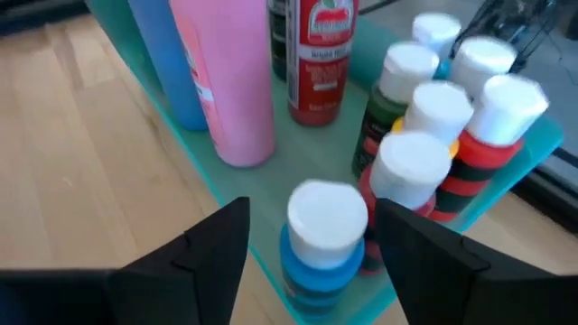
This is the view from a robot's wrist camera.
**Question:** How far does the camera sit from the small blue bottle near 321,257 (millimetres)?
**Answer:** 97 millimeters

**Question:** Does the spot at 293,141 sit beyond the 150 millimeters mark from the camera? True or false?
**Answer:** true

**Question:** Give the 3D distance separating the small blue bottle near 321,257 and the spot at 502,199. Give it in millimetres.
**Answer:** 187 millimeters

